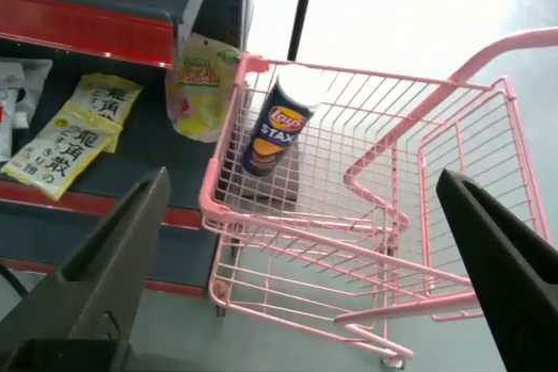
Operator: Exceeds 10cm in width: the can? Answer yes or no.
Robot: No
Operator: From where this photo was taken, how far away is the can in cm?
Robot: 44.7cm
